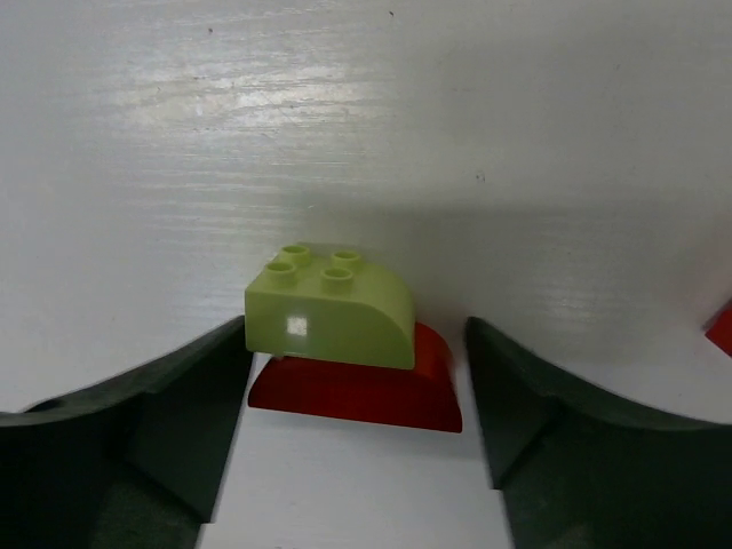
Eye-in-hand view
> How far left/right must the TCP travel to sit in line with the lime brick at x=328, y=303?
left: 0.006 m
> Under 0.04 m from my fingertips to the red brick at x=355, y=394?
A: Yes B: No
A: Yes
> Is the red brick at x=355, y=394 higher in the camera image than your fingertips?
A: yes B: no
B: no
